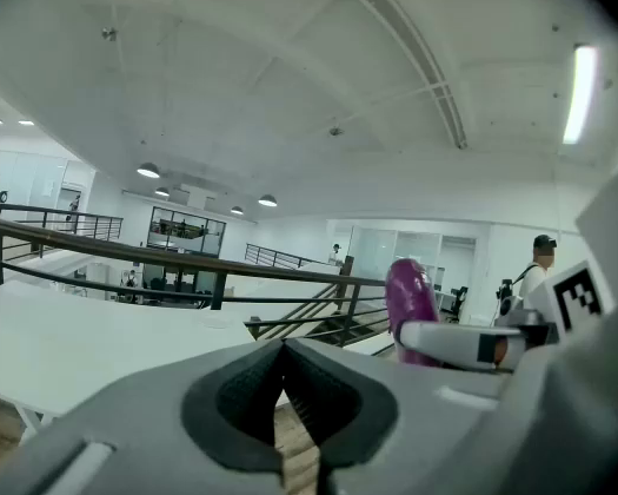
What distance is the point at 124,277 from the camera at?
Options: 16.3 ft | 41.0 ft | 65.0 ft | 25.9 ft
16.3 ft
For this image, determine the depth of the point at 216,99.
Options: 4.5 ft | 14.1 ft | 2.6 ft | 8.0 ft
8.0 ft
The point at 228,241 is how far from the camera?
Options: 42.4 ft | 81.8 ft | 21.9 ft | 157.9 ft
21.9 ft
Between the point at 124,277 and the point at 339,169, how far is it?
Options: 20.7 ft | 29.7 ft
29.7 ft
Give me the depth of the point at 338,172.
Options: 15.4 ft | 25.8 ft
15.4 ft
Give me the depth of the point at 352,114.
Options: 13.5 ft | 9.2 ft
9.2 ft
